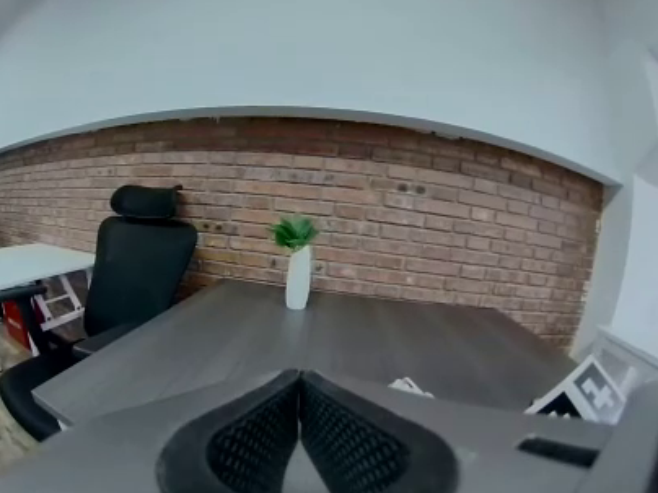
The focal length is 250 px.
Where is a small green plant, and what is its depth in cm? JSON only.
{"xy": [298, 231], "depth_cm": 72.1}
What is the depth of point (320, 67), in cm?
74.4
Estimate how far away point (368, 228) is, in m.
0.933
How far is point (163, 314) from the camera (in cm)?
61.9
